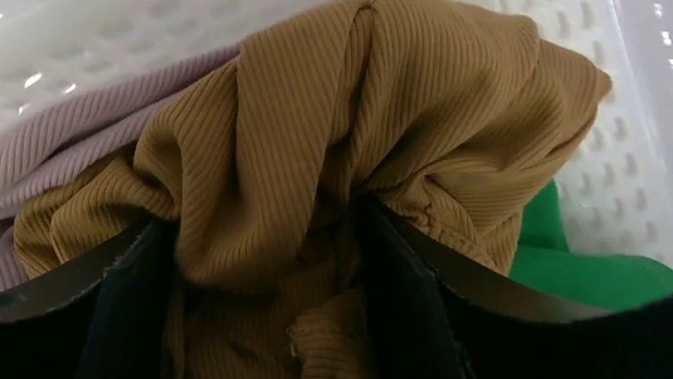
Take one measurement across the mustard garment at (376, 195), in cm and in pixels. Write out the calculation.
True size ≈ 13.2 cm
Edge pixels: (166, 353), (569, 51)
Size in pixels = √((569 - 166)² + (353 - 51)²) = 504 px
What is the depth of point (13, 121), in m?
0.115
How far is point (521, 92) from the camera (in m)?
0.119
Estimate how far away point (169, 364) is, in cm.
11.1
